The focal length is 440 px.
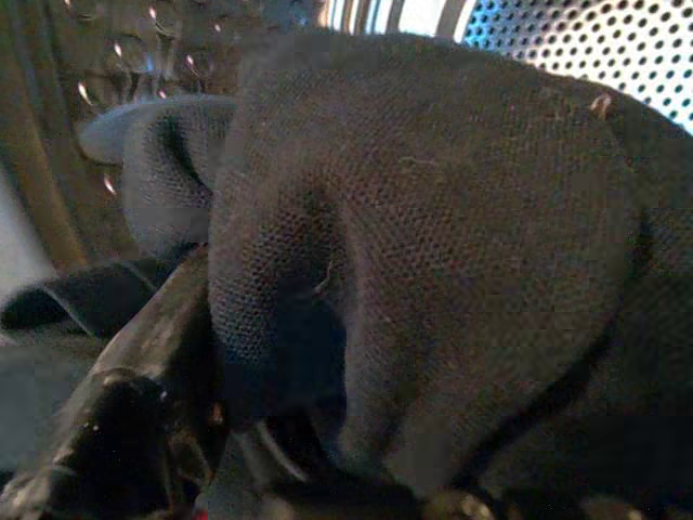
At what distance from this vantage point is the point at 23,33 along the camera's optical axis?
0.246 metres

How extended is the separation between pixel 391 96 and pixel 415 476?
0.197ft

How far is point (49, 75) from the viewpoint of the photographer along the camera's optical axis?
10.21 inches

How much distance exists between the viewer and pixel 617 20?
0.418m

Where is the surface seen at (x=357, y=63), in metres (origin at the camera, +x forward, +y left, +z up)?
(0.066, -0.002, 0.029)

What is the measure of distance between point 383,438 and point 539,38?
0.498 meters

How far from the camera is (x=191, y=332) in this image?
64 mm

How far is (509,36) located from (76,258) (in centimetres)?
45.6

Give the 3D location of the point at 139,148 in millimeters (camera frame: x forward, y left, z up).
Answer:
(82, 39, 20)

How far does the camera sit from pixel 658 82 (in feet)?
1.351

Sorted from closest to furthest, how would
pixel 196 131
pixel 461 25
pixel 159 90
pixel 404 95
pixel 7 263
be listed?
pixel 404 95 < pixel 196 131 < pixel 7 263 < pixel 159 90 < pixel 461 25

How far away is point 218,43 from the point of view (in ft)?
1.209

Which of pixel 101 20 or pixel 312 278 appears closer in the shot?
pixel 312 278

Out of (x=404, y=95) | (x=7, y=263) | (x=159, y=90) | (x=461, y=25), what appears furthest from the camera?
(x=461, y=25)

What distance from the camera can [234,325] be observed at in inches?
2.51

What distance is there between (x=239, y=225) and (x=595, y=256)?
0.046 meters

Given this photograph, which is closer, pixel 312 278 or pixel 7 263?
pixel 312 278

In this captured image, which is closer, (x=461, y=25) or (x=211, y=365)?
(x=211, y=365)

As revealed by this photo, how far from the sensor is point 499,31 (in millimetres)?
467

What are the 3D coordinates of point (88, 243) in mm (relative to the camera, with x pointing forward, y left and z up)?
(274, 162, 7)

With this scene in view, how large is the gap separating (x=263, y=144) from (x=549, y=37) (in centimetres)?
49.0

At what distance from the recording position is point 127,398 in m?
0.055

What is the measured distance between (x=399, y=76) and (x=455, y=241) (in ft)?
0.086
